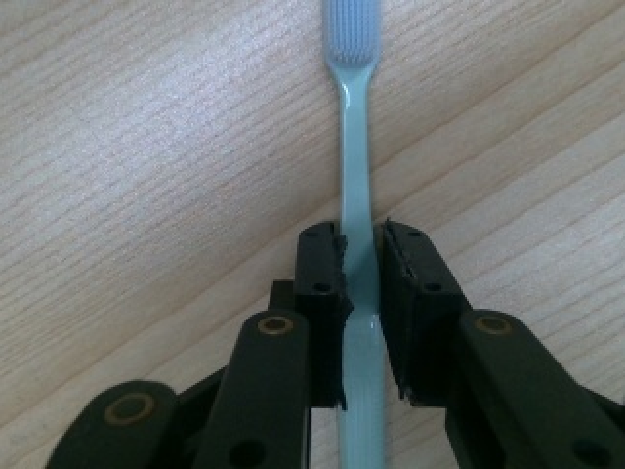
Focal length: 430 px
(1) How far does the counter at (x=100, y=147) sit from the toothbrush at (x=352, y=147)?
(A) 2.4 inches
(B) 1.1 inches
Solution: A
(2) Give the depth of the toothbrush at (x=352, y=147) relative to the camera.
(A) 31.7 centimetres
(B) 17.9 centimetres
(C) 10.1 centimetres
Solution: C
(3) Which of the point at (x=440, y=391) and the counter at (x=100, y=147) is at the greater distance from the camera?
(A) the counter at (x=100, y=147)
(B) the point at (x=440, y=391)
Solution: A
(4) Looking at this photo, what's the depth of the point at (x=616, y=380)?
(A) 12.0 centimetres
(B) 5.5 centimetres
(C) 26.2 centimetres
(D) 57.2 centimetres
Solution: A
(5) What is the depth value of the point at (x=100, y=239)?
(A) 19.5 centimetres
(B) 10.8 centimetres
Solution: B
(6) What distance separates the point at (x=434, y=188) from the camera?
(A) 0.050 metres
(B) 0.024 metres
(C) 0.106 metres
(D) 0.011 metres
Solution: C
